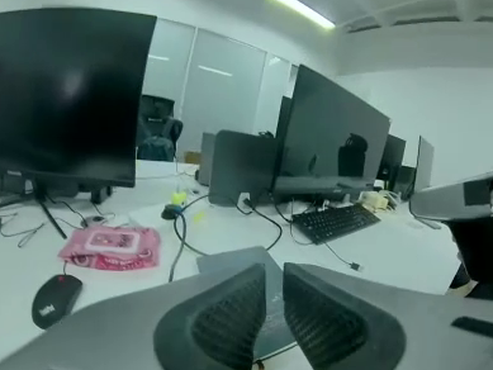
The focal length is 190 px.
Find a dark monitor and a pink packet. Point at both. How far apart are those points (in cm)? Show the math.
Dark monitor: at (332, 143), depth ≈ 65.4 cm
Pink packet: at (104, 248), depth ≈ 26.6 cm
Difference across the image ≈ 55.9 cm
Depth difference = 65.4 - 26.6 = 38.8 cm
Total distance = √(difference across the image² + depth difference²) = √(55.9² + 38.8²) = 68.0 cm
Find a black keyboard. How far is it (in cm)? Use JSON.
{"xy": [330, 224], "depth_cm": 62.1}
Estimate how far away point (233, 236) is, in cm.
48.9
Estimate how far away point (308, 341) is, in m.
0.08
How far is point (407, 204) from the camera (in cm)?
122.1
